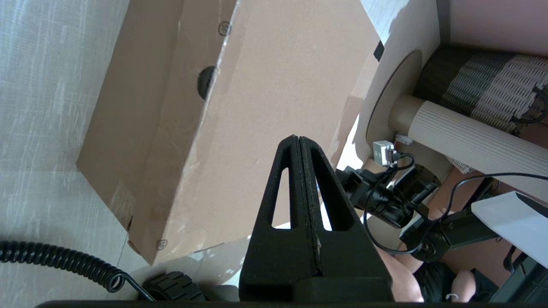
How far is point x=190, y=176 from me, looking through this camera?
20.7cm
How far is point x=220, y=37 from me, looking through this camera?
18.6cm
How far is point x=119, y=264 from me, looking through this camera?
41.4cm
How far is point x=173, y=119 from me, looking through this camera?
20.8cm
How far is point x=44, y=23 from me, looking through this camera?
21.1cm
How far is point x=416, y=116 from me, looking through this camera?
100.9cm
